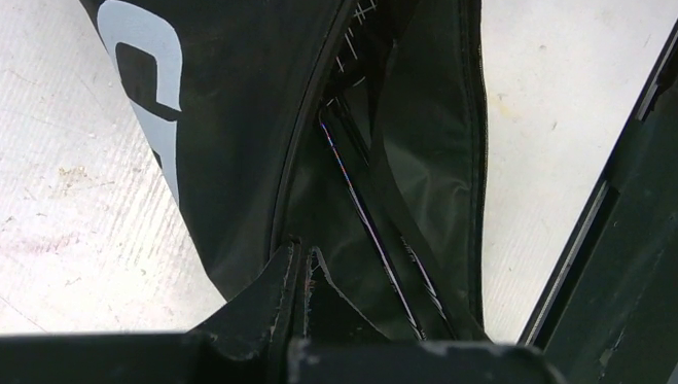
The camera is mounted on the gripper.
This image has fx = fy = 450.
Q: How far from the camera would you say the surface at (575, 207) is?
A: 0.36m
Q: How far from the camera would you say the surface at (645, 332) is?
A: 0.39m
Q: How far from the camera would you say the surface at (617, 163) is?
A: 0.36m
